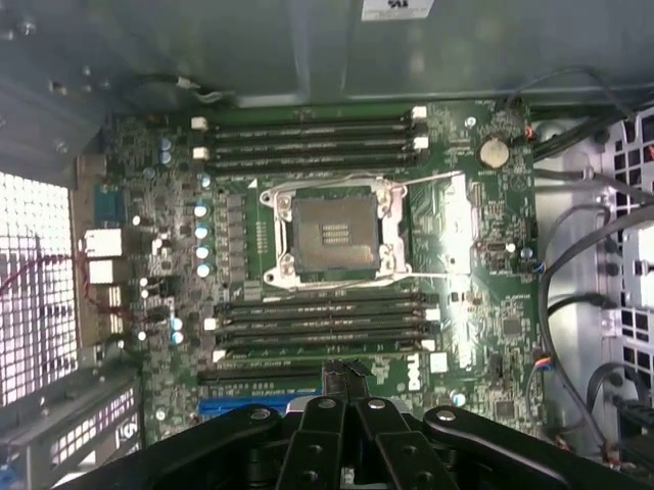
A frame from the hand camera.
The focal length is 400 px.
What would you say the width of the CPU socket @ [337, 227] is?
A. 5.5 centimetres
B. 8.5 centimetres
B. 8.5 centimetres
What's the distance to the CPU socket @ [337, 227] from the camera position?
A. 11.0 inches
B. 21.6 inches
A. 11.0 inches
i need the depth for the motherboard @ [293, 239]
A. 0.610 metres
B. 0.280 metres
B. 0.280 metres
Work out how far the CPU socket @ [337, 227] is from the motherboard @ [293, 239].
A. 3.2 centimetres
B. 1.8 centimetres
A. 3.2 centimetres
